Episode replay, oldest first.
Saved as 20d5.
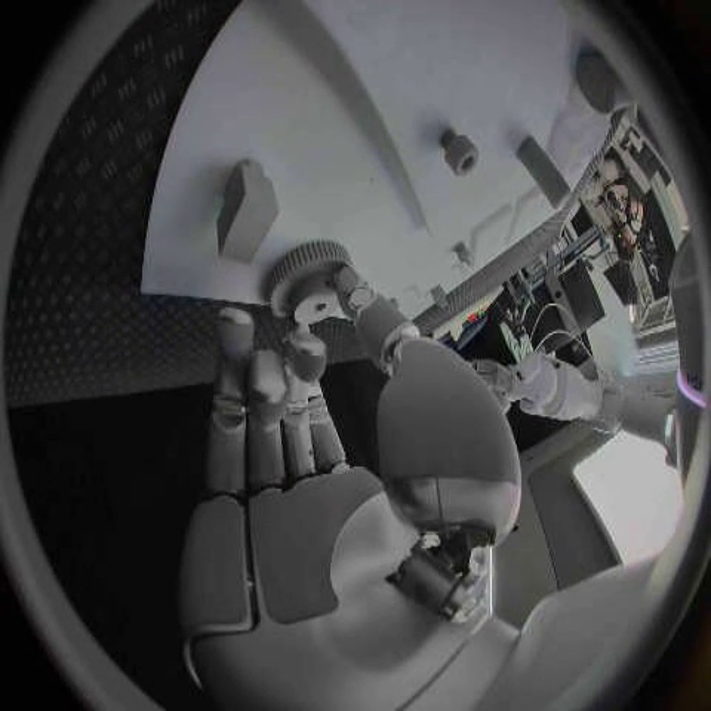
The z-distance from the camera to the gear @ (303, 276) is 11 centimetres.
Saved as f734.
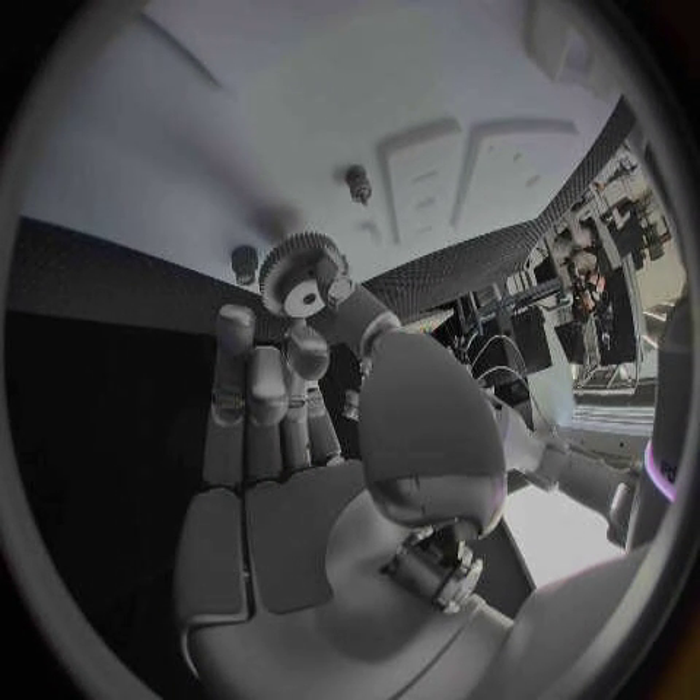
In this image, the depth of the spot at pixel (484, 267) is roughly 34 centimetres.
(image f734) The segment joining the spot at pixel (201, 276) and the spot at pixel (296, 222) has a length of 10 centimetres.
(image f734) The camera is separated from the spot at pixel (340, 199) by 12 centimetres.
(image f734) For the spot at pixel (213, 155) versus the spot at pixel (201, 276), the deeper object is the spot at pixel (201, 276).
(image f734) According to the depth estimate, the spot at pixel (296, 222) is 13 centimetres from the camera.
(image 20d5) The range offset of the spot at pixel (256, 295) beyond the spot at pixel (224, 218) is 7 centimetres.
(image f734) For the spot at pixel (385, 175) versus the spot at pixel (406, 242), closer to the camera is the spot at pixel (385, 175).
